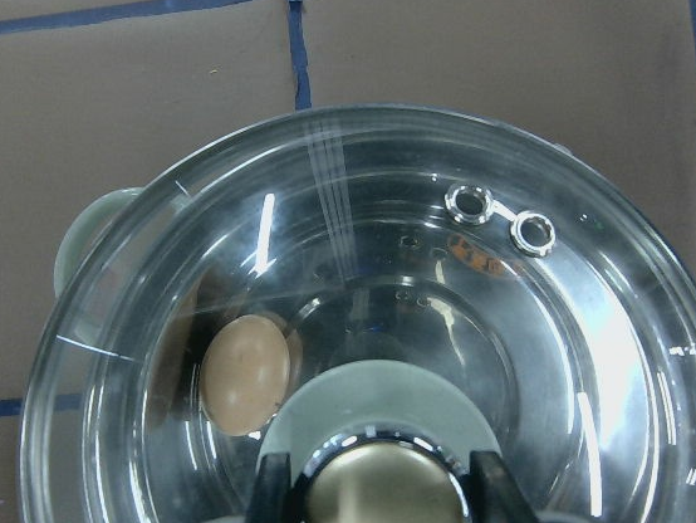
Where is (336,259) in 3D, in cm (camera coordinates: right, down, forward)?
(-0.5, -0.1, 25.4)

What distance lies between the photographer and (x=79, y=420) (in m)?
0.207

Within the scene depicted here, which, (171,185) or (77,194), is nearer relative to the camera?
(171,185)

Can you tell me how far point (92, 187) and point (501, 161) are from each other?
26.0 cm

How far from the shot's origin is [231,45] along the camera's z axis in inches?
14.29

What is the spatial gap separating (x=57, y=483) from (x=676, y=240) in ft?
1.121

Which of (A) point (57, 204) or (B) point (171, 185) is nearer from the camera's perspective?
(B) point (171, 185)

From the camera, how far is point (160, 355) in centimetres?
23.6

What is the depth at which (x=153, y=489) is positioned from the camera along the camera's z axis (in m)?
0.229

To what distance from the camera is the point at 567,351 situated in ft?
0.811

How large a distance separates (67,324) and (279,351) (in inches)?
3.94

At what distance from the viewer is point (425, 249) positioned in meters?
0.249

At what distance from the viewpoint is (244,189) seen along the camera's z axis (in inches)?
8.67

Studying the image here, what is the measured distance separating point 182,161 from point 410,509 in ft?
0.454

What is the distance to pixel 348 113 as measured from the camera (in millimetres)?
209

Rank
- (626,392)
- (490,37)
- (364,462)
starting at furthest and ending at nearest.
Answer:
(490,37) → (626,392) → (364,462)

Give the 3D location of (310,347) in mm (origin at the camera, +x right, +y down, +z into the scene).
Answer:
(-18, 42, 284)

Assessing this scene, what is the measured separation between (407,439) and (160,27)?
32.0 centimetres

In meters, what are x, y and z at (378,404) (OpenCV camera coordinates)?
(0.008, 0.039, 0.160)

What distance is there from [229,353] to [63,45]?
0.239m

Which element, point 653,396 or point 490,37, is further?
point 490,37

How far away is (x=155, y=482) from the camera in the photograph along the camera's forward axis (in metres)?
0.230

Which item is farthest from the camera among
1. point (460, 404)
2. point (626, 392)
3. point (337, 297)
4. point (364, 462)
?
point (337, 297)
